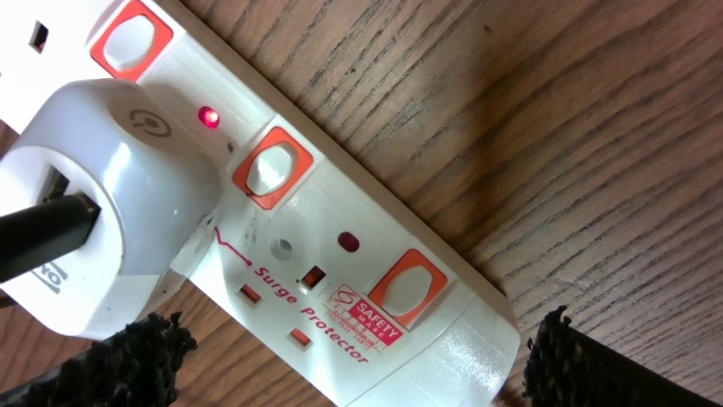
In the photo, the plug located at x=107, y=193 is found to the left of the gripper.
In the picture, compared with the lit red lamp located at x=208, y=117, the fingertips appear lower.
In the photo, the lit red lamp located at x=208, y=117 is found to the left of the gripper.
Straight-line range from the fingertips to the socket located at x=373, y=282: 2 centimeters.
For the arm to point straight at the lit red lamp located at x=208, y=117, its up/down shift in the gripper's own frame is 5 centimeters up.
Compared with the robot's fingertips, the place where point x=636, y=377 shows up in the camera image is lower.
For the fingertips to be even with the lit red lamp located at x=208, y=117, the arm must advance 3 centimeters.
